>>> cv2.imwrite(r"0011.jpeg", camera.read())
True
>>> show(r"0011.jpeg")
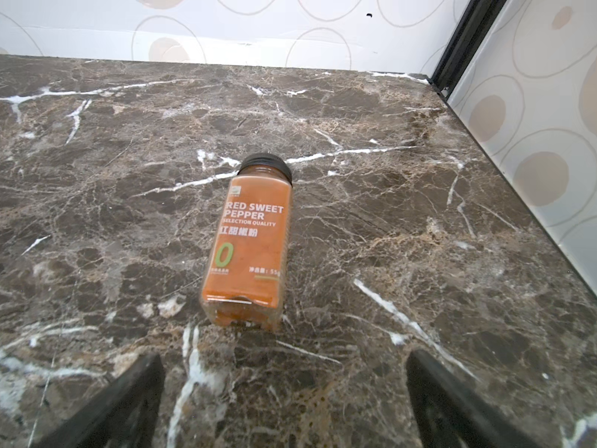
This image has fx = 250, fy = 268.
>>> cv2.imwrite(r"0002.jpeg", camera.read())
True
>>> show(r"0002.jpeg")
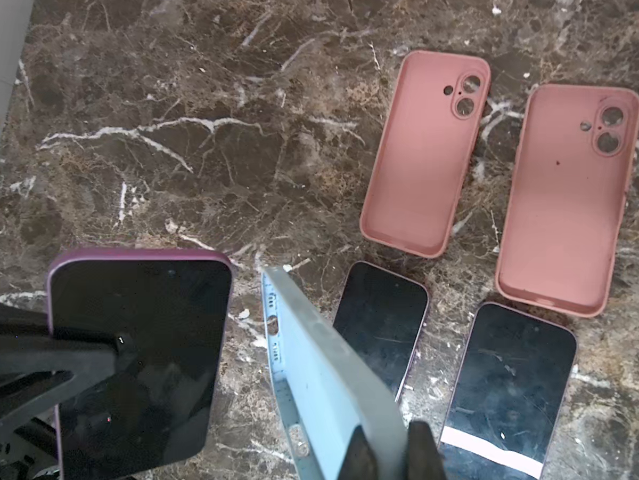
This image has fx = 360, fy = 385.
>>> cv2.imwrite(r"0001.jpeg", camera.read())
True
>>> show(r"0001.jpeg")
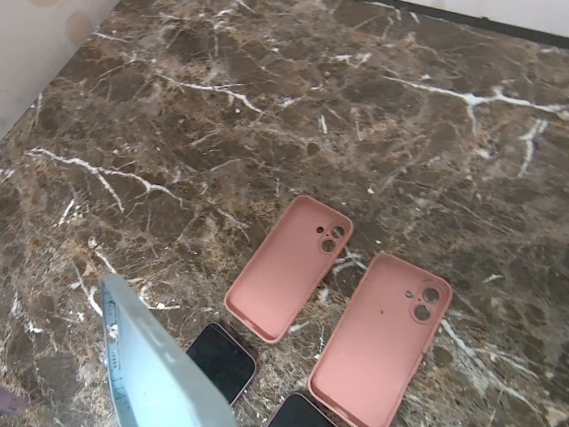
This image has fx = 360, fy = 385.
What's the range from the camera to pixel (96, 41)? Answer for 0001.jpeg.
61 centimetres
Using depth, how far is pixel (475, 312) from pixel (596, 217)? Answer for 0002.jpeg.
11 centimetres
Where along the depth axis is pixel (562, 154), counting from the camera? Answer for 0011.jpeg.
28 centimetres
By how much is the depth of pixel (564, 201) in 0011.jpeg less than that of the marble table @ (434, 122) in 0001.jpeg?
16 centimetres
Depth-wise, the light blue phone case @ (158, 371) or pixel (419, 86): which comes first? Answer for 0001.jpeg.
The light blue phone case @ (158, 371)
